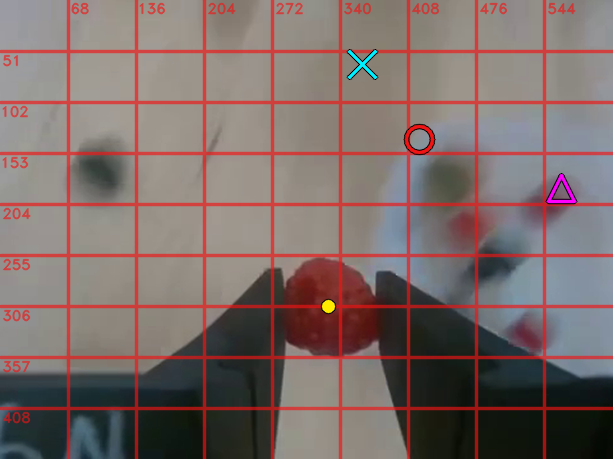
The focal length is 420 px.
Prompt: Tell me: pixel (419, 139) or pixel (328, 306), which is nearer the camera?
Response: pixel (328, 306)

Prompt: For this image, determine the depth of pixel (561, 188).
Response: 30.3 cm

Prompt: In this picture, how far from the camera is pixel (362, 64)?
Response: 27.3 cm

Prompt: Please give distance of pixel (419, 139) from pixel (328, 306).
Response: 20.6 cm

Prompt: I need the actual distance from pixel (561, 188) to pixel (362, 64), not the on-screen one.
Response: 16.7 cm

